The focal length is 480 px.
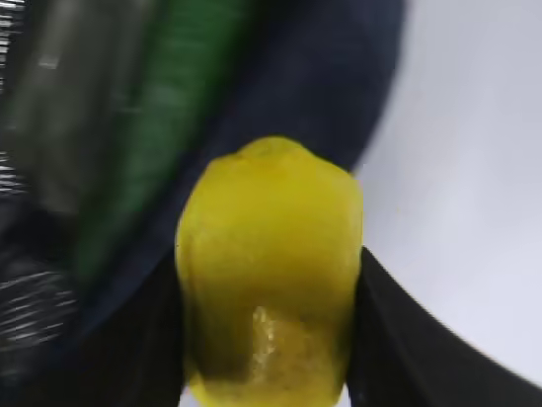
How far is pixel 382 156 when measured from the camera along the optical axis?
0.23m

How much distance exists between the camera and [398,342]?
0.08 meters

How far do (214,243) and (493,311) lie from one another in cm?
17.8

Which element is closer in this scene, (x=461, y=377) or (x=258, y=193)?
(x=461, y=377)

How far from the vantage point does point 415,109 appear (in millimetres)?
216

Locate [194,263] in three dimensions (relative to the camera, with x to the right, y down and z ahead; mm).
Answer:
(-15, 12, 99)

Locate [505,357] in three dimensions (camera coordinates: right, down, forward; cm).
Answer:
(10.9, 7.1, 23.1)

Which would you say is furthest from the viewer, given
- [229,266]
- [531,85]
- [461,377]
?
[531,85]

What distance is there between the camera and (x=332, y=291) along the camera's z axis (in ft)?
0.32

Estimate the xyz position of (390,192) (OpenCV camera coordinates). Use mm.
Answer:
(57, -5, 231)

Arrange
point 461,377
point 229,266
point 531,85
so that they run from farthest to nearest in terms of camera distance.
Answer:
point 531,85, point 229,266, point 461,377

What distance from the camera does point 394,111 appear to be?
22.0 cm

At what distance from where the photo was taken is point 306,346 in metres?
0.10

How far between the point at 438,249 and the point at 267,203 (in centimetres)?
15.5

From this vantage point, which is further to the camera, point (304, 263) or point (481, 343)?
point (481, 343)

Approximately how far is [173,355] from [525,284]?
0.595 feet

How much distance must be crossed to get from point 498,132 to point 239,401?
0.16 meters

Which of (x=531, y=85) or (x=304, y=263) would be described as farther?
(x=531, y=85)

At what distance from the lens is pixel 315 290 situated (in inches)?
3.86

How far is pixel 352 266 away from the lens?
10.2 cm

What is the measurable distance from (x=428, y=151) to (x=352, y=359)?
0.454 ft

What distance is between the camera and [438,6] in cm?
20.2

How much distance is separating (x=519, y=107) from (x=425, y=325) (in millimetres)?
152
